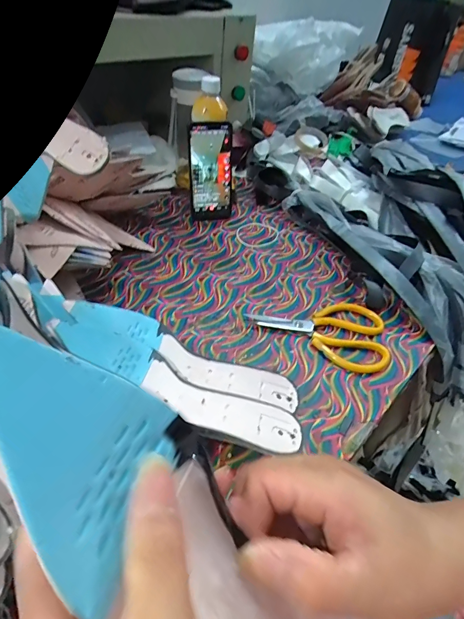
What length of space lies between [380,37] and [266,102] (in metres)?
0.742

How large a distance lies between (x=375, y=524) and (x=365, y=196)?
2.315 feet

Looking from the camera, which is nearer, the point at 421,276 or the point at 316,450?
the point at 316,450

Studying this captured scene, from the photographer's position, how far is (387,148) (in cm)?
76.2

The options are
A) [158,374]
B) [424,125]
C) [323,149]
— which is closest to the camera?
[158,374]

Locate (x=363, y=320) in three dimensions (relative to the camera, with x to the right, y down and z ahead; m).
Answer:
(0.192, 0.016, 0.533)

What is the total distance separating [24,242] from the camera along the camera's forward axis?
0.476 m

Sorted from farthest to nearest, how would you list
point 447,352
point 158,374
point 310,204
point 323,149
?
point 323,149 > point 310,204 > point 447,352 > point 158,374

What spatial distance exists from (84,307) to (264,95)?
2.803ft

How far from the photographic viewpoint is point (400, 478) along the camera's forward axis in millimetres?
814

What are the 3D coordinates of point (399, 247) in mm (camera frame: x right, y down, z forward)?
(262, -97, 570)

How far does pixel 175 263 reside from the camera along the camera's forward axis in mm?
600

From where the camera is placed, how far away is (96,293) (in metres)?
0.536

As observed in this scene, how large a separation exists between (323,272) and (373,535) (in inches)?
18.78

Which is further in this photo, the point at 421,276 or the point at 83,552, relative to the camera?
the point at 421,276

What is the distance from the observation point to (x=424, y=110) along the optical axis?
126.3 centimetres

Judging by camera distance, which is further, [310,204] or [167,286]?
[310,204]

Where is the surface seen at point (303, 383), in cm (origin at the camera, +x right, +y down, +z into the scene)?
(8.7, 9.1, 44.4)

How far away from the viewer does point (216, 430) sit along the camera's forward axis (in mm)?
329

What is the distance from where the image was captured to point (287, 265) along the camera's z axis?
61.8 centimetres

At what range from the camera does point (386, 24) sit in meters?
1.255

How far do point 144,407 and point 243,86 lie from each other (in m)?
0.847
